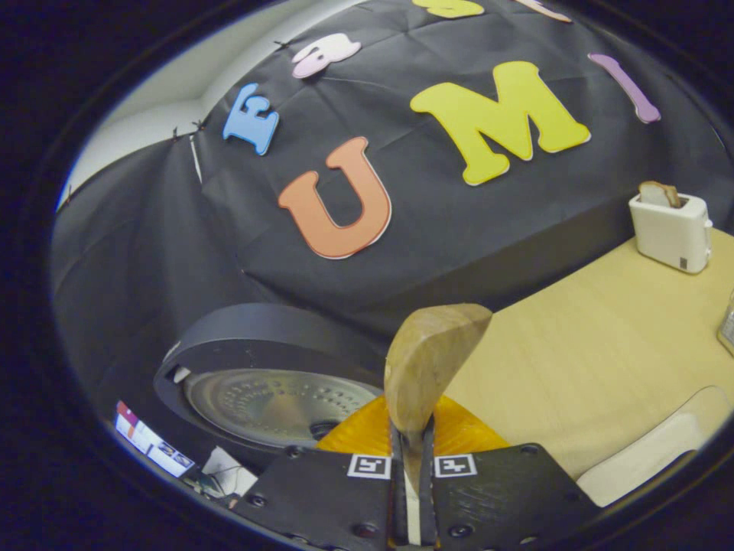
What's the camera's distance to the wooden table near (592, 352)?
Answer:
approximately 28.4 centimetres
Distance, the wooden spoon near (429, 360) to the wooden table near (592, 352)?
Answer:
approximately 43.0 centimetres
Find out if the wooden spoon near (429, 360) is farther than 20 centimetres from the camera
Answer:
no
Guess how far the spot at pixel (462, 152) is from the lens.
Answer:
approximately 47.8 centimetres
Quick one: depth of the spot at pixel (263, 154)?
Answer:
approximately 64.4 centimetres
